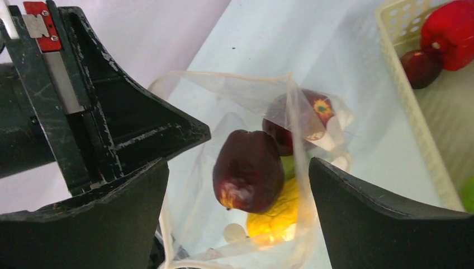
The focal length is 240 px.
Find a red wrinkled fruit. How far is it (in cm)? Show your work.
Location: (247, 173)
Endpoints: (247, 211), (250, 131)
Size in pixels = sqrt((250 - 247)^2 + (211 - 131)^2) = 80 px
Physical size ≈ 8.1 cm
Distance from the camera = focal length * physical size / size in pixels = 240 * 8.1 / 80 = 24.3 cm
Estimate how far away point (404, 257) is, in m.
0.07
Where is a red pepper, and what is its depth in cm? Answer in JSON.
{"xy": [448, 26], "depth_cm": 27.4}
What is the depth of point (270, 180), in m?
0.24
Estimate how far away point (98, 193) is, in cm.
9.0
